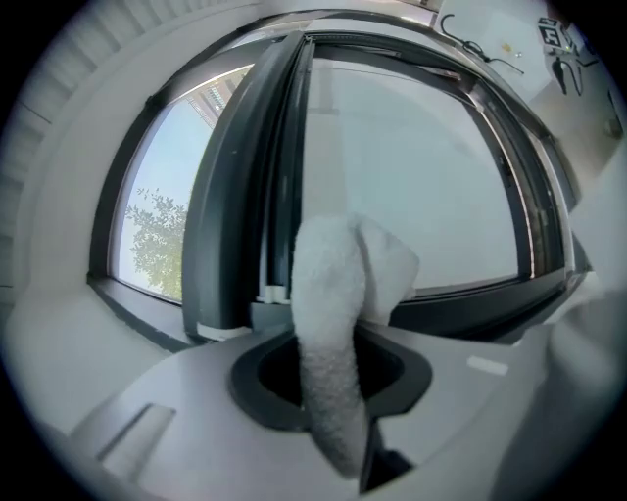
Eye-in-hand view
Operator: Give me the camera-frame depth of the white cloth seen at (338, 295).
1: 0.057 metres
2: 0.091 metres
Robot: 2: 0.091 metres
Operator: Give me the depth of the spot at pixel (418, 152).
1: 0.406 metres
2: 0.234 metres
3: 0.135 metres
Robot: 2: 0.234 metres
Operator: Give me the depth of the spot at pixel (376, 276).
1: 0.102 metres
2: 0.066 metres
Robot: 1: 0.102 metres
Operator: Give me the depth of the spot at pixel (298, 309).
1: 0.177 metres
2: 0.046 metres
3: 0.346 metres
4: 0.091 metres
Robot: 4: 0.091 metres
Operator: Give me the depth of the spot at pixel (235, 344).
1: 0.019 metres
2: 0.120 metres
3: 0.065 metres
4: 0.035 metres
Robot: 3: 0.065 metres
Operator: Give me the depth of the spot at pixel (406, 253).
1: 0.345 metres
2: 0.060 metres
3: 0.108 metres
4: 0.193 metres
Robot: 3: 0.108 metres
